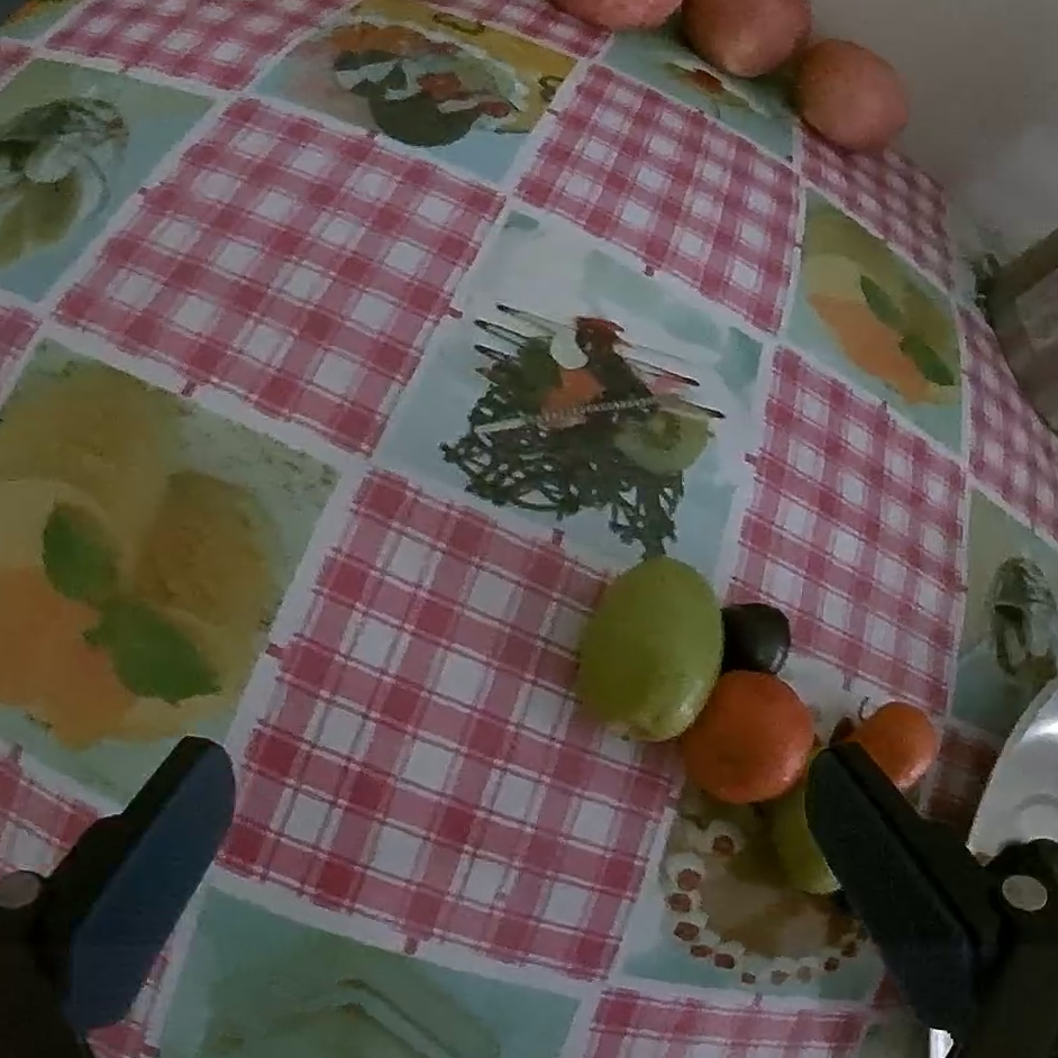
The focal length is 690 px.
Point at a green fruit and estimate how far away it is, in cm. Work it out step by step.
Pixel: (648, 659)
Edges: (613, 728), (693, 569)
Size in the image = √((693 - 613)² + (728 - 569)²) = 178 px
True size ≈ 4.9 cm
Depth = focal length × true size / size in the image = 690 × 4.9 / 178 = 19.0 cm
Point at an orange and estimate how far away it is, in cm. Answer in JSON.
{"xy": [748, 740], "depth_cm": 17.7}
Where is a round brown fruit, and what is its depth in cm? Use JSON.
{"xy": [748, 15], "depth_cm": 28.3}
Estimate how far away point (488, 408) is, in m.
0.218
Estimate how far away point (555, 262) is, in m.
0.242
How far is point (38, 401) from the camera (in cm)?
17.5
